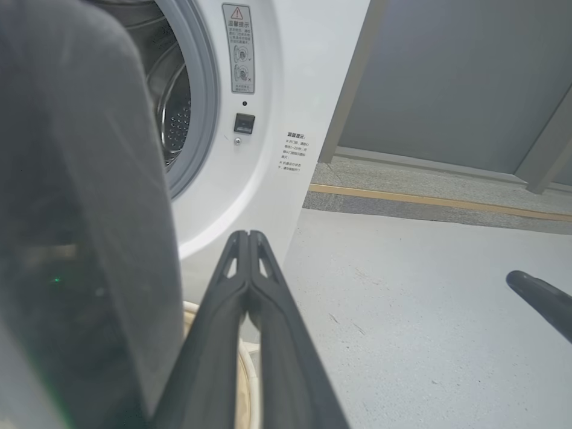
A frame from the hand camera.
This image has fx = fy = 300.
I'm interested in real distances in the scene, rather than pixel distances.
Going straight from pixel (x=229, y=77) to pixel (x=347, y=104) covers 1.03 meters.
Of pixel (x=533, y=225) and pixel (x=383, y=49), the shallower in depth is pixel (x=383, y=49).
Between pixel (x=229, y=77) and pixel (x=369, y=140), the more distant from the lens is pixel (x=369, y=140).
